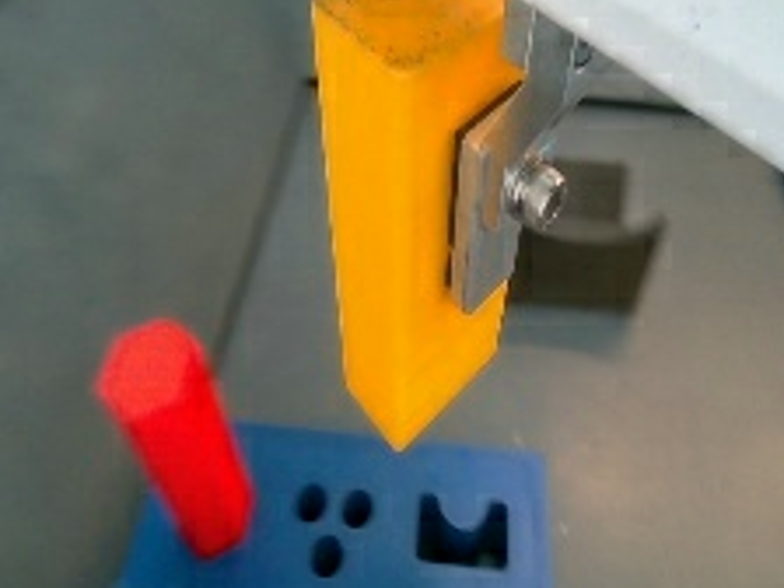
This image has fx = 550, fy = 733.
range to the red post (centimetres): 23
real length of the red post (centimetres): 11
distance camera to the blue board (centimetres): 30
